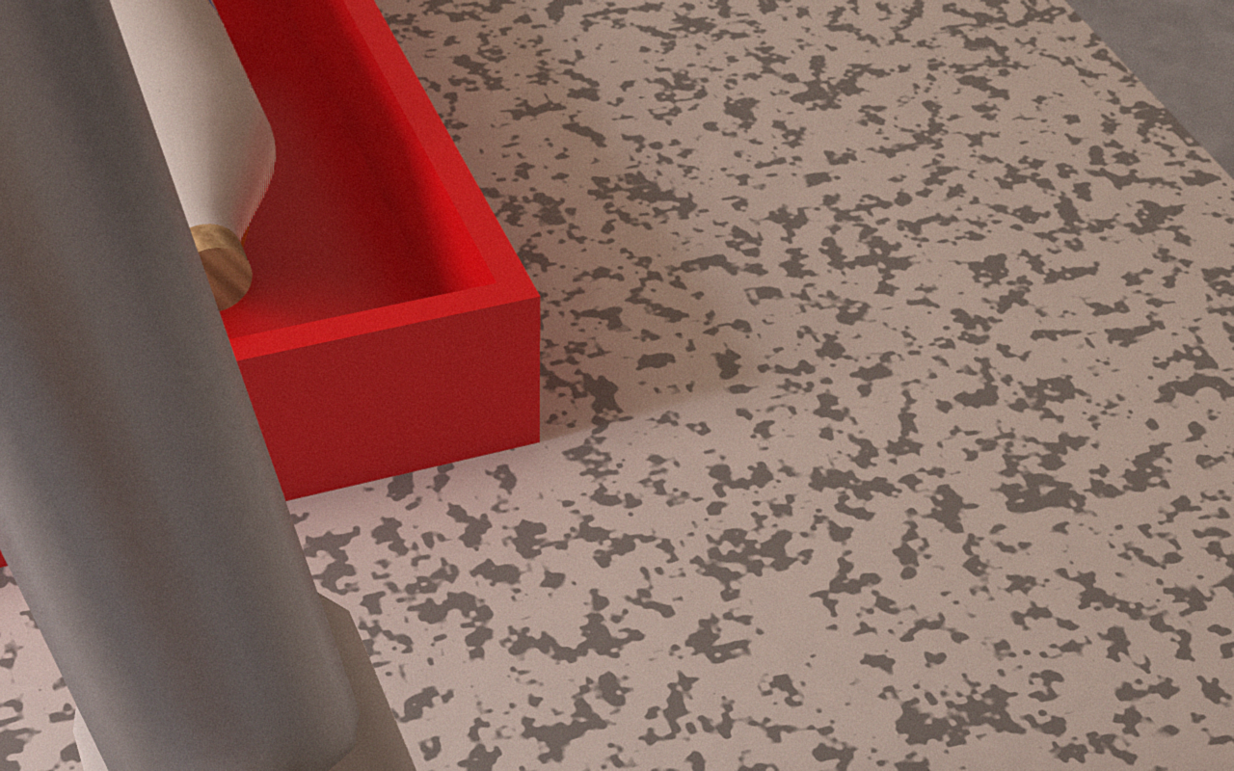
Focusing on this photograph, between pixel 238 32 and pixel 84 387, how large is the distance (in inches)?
27.11

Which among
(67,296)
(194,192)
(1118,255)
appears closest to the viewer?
(67,296)

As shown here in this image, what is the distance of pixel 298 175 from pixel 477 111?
0.328ft

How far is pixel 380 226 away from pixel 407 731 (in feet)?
0.96

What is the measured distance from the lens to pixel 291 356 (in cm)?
85.0

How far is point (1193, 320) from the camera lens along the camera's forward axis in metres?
0.99

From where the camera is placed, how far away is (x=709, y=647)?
2.761ft

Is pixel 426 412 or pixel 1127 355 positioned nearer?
pixel 426 412

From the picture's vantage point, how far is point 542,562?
0.87 metres

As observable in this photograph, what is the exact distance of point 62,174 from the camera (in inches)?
17.86

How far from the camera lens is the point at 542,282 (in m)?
1.00

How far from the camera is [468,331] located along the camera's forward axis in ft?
2.87

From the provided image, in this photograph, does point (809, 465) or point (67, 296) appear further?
point (809, 465)

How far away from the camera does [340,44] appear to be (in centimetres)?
106.1

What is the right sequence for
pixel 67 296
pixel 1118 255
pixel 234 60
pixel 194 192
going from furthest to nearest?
pixel 1118 255, pixel 234 60, pixel 194 192, pixel 67 296

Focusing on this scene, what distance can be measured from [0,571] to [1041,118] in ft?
1.77

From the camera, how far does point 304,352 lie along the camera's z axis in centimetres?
85.1

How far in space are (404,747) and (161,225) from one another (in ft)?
0.67

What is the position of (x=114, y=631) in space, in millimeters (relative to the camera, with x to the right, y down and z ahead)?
(-118, 58, 537)

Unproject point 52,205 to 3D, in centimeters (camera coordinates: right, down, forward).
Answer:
(-11.2, -3.6, 45.6)

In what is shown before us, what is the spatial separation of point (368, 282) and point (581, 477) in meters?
0.15

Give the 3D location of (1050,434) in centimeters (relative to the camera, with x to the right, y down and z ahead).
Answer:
(17.6, 2.0, 93.6)

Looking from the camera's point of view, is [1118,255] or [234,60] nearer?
[234,60]
